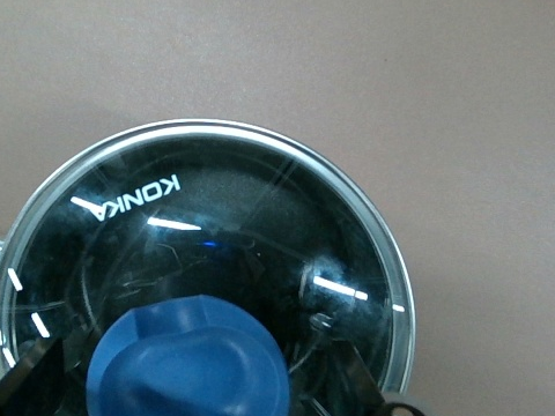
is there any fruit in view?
No, there's no fruit in view.
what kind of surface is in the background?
A plain brownish-grey surface.
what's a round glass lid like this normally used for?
It's used to cover a pot or pan while cooking.
